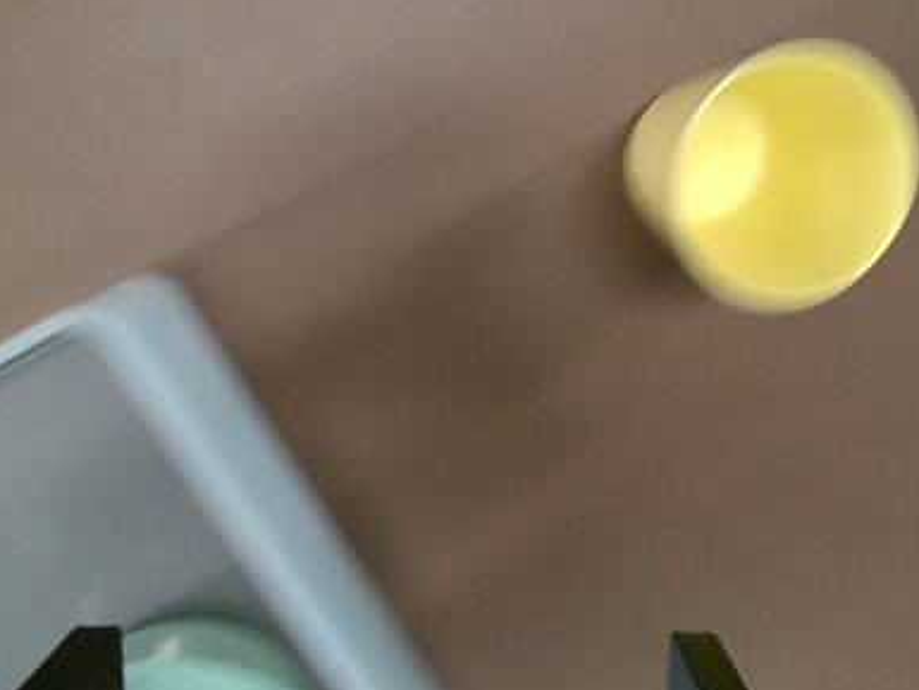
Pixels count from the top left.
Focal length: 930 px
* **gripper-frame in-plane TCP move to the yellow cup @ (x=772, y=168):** 0.126 m to the right, then 0.094 m up.
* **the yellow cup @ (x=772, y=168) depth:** 0.341 m.
